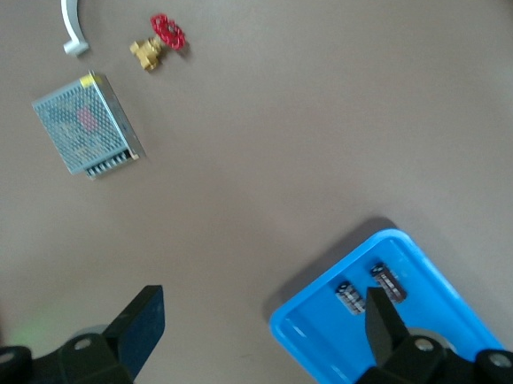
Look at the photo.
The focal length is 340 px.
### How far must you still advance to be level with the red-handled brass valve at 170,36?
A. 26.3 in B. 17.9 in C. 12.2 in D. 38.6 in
C

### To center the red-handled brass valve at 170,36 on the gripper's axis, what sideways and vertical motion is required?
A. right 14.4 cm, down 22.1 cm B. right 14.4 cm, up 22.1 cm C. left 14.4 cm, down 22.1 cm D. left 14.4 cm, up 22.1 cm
D

